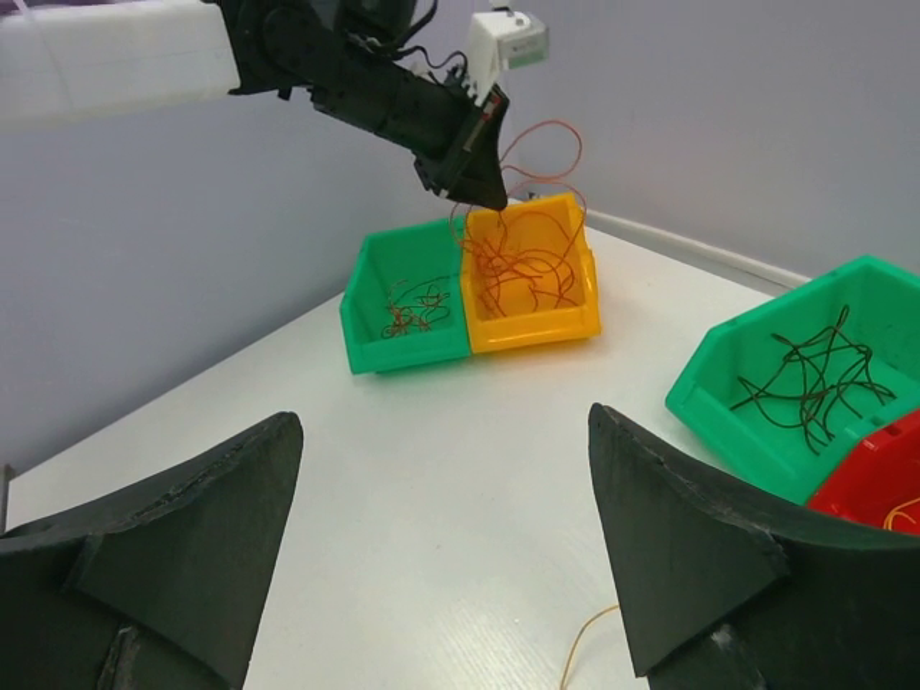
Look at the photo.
**In a straight line, how far is the glossy plastic red bin seen at (877, 477) from the fingertips?**
29.1 cm

**distance gripper fingertips→the small green bin seen at (771, 456)?**
28.6 cm

